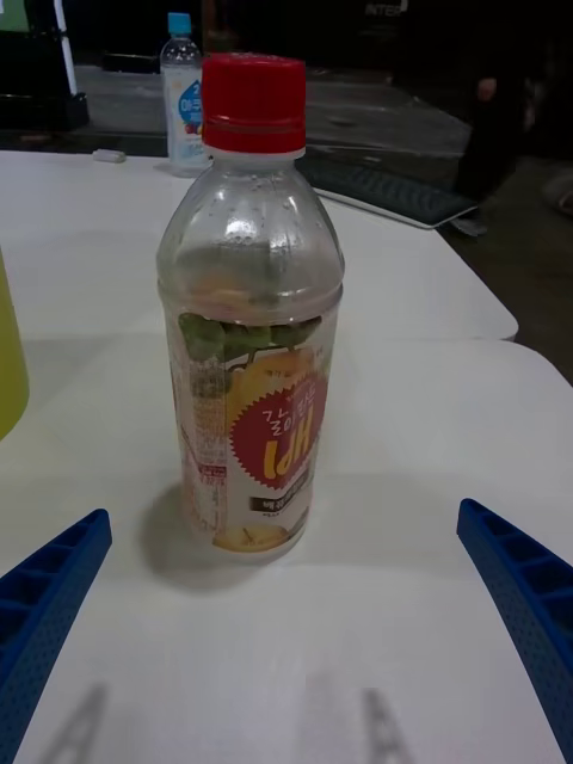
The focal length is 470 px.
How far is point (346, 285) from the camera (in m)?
0.484
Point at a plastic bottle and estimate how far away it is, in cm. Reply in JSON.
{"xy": [251, 279], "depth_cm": 14.6}
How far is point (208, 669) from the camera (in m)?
0.196
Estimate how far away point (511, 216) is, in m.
3.112
